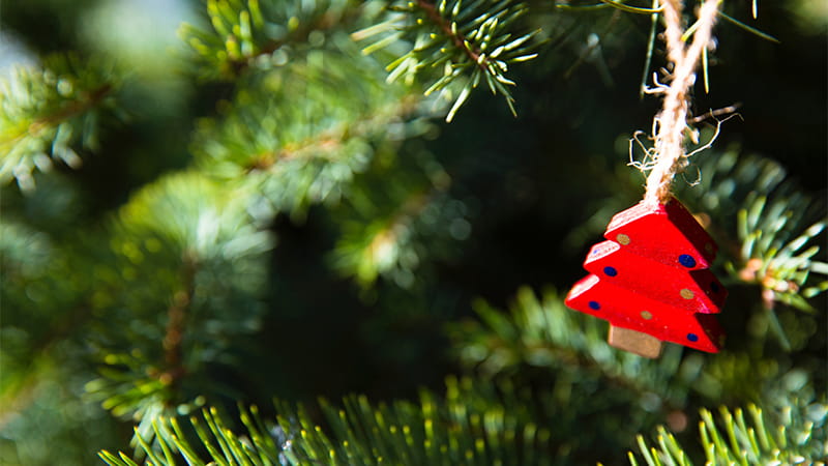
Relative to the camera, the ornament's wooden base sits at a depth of 267 mm.
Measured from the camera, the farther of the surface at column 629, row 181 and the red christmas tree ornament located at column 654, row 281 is the surface at column 629, row 181.
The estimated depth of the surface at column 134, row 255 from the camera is 329 mm.
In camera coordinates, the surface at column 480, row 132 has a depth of 336 mm.
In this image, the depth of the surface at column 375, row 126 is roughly 327 mm.
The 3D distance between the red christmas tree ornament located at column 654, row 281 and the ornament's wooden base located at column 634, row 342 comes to 28 mm.
